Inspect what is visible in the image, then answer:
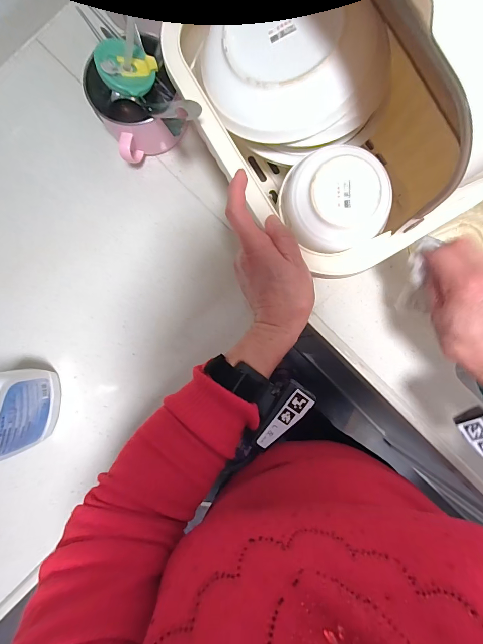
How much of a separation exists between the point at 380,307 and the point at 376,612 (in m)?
0.351

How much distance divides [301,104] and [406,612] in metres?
0.380

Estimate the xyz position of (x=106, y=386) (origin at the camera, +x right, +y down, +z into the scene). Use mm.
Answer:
(-186, 89, 440)

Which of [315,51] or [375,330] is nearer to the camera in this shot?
[315,51]

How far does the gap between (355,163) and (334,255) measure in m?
0.082

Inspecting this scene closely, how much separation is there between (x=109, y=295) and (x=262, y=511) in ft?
1.167

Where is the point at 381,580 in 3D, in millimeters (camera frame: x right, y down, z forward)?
(75, 138, 170)

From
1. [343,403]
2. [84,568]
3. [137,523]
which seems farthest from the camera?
[343,403]

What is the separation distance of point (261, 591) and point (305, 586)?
22 millimetres

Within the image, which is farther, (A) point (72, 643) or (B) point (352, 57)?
(B) point (352, 57)

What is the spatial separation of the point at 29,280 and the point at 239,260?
34.5cm

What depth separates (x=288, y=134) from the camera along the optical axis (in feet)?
1.050

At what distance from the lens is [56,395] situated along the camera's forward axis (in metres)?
0.431

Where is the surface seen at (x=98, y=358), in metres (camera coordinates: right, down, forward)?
(-0.202, 0.052, 0.449)

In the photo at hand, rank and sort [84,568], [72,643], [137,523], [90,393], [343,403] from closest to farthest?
[72,643] → [84,568] → [137,523] → [90,393] → [343,403]

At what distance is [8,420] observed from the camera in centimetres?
34.9

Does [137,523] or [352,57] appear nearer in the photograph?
[137,523]

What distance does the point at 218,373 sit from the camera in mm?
273

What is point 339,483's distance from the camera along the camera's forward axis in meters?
0.285

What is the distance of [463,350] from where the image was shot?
0.291m

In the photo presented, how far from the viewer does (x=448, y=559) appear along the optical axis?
0.176 metres

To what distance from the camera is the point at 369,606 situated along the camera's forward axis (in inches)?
6.21

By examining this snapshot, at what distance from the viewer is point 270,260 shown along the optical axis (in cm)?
27.5
